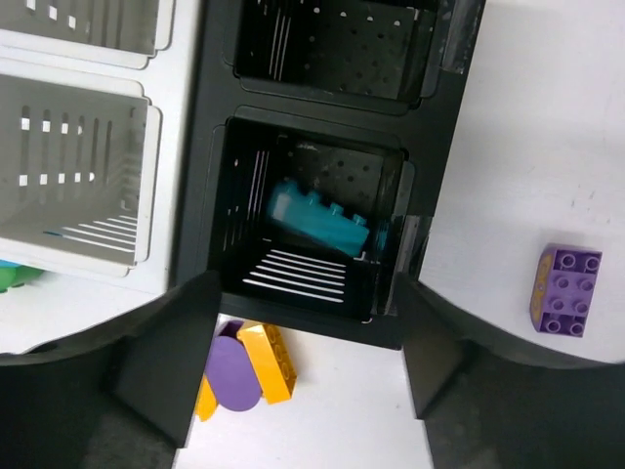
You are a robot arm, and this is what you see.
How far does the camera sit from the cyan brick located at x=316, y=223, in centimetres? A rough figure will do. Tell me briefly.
Estimated at 26 cm.
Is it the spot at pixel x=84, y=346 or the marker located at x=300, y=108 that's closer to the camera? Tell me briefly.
I can't tell, because I don't see any marker.
